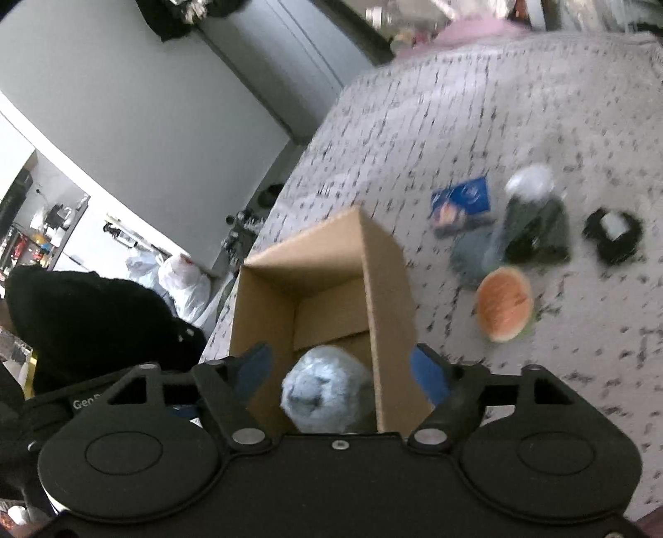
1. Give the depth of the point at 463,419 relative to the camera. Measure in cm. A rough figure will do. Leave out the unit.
6
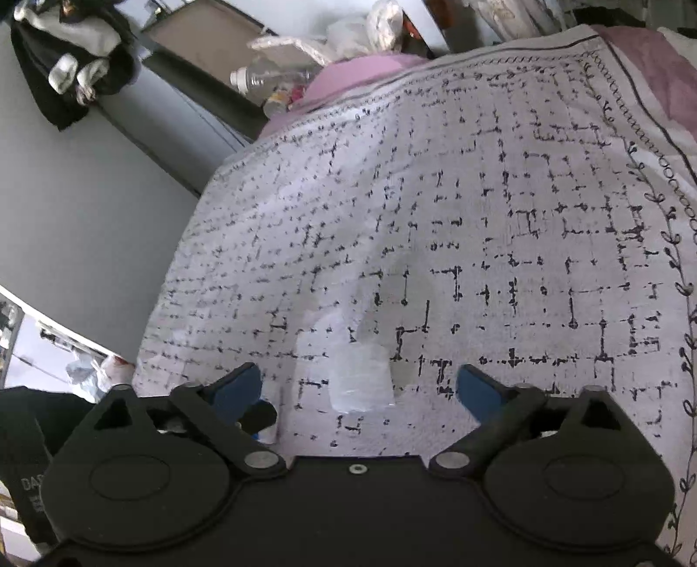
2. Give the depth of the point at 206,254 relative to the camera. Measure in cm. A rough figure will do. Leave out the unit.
47
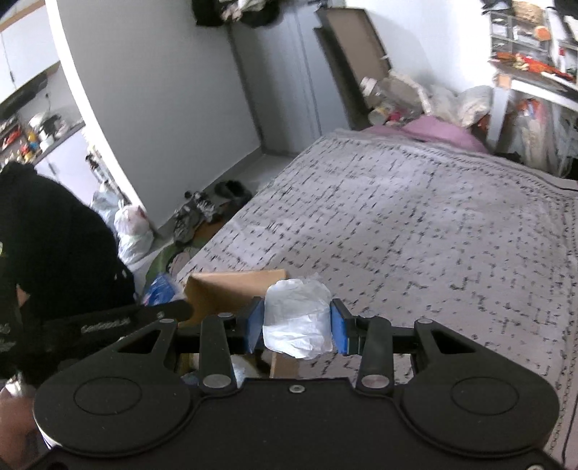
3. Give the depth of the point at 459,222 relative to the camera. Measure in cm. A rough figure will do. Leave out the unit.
43
